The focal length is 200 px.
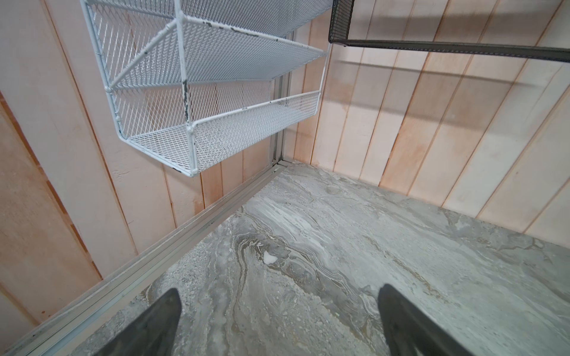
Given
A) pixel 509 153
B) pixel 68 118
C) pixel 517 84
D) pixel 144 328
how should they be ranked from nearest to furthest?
pixel 144 328
pixel 68 118
pixel 517 84
pixel 509 153

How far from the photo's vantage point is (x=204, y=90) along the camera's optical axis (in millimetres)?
325

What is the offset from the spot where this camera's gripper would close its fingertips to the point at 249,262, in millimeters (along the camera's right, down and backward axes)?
(-42, 52, -181)

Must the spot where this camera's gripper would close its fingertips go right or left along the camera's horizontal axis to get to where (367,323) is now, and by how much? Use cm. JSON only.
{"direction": "right", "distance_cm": 9.9}

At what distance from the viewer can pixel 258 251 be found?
29.2 cm

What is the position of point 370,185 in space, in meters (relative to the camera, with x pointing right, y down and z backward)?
(0.213, 0.006, -0.472)

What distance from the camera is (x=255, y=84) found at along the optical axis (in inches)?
16.91

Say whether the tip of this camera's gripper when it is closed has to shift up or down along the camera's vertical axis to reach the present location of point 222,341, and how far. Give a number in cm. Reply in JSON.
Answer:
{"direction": "down", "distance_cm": 9.6}

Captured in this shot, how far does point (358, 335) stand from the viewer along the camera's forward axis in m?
0.212

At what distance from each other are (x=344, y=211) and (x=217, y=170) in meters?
0.274

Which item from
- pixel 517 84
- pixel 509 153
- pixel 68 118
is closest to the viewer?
pixel 68 118

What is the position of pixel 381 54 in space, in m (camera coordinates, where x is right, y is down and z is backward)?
(0.211, -0.249, -0.413)

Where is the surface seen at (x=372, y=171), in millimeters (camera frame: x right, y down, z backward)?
(235, -28, -507)

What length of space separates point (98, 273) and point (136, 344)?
305 millimetres

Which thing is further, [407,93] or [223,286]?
[407,93]

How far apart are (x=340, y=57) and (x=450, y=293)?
17.81 inches

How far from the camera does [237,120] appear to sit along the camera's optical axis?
0.219 m

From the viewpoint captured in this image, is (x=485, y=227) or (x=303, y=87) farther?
(x=303, y=87)

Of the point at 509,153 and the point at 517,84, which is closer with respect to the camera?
the point at 517,84

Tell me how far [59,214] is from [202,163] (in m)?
0.186

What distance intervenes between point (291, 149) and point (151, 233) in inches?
15.82

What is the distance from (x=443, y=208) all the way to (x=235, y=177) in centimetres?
46.4

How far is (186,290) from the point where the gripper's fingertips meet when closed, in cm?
19.2

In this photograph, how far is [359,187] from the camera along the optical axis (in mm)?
464

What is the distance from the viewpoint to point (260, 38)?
199 mm

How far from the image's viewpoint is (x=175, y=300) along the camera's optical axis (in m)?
0.087

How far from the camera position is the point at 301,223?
0.348 meters
